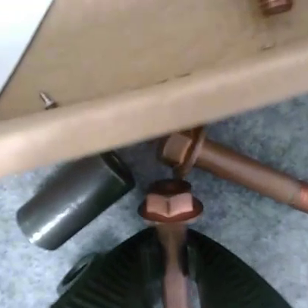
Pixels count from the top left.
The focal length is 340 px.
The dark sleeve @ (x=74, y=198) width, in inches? Just about 0.7 in.
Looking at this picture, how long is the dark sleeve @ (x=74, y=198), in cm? 3.7 cm.
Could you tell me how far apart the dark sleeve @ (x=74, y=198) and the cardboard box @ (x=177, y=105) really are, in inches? Around 2.7 in.
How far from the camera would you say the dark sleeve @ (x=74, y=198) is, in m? The dark sleeve @ (x=74, y=198) sits about 0.102 m away.
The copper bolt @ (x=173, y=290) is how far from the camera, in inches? Around 4.5 in.
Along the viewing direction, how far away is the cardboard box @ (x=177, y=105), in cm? Maybe 4.5 cm.
